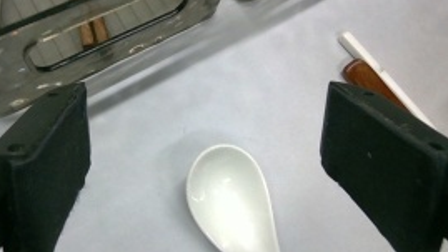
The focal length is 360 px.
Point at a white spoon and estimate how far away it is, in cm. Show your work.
Position in the image: (233, 201)
Opposite edges: (199, 225), (272, 207)
Apparent size = sqrt((272 - 199)**2 + (225 - 207)**2) = 75 px
True size ~ 3.9 cm
Distance = focal length * true size / apparent size = 360 * 3.9 / 75 = 18.7 cm
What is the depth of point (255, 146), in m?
0.207
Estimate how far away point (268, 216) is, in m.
0.185
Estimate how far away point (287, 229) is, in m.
0.193
